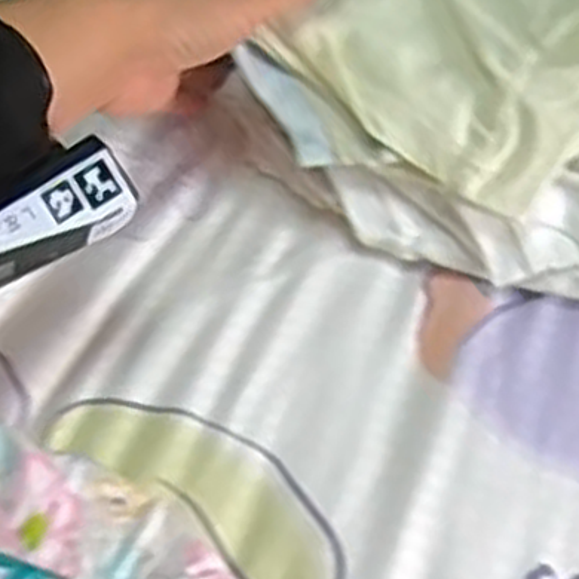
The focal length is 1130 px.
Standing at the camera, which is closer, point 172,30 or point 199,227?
point 172,30

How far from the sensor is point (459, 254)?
21.20 inches

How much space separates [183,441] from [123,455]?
0.087 ft

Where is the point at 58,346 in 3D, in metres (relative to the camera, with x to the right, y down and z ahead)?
(-0.107, 0.026, 0.523)

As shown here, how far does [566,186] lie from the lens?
522mm

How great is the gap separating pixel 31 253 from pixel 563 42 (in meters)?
0.259

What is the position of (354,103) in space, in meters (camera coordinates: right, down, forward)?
(0.029, -0.083, 0.503)

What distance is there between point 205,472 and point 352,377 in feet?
0.266

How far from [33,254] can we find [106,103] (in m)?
0.091

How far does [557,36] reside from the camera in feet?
1.685

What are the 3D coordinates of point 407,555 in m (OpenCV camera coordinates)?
(0.048, 0.110, 0.478)

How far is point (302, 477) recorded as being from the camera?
19.61 inches

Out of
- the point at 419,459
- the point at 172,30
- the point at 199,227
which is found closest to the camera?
the point at 172,30

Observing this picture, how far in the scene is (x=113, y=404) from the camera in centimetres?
51.0

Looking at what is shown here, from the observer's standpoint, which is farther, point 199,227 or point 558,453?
point 199,227

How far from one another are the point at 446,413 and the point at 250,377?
0.089 m

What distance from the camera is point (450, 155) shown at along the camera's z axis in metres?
0.498

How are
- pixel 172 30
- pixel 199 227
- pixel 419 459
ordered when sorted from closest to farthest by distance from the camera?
pixel 172 30 < pixel 419 459 < pixel 199 227

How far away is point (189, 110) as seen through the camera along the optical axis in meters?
0.584

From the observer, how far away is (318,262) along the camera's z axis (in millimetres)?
553

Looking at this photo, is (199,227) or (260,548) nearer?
(260,548)

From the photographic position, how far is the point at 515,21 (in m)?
0.520

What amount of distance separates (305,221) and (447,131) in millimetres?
96
